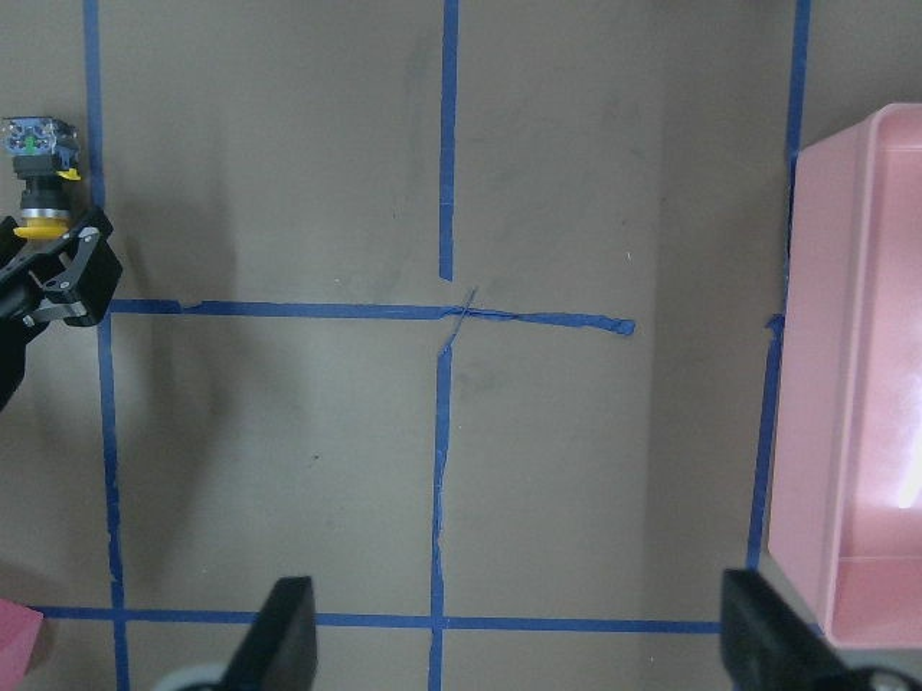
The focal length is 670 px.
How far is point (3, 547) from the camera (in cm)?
50.2
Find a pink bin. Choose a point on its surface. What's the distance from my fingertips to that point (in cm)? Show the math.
Where the fingertips would meet: pixel (513, 588), depth ~ 16.0 cm
Pink bin: pixel (850, 219), depth ~ 38.1 cm
Ahead = object depth - fingertip depth = 38.1 - 16.0 = 22.1 cm
Right of the fingertips ~ 20.9 cm
Down from the fingertips ~ -13.1 cm
Total distance = sqrt(ahead**2 + right**2 + down**2) = sqrt(22.1**2 + 20.9**2 + (-13.1)**2) = 33.1 cm
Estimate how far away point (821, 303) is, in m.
0.416
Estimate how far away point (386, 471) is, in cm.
49.1
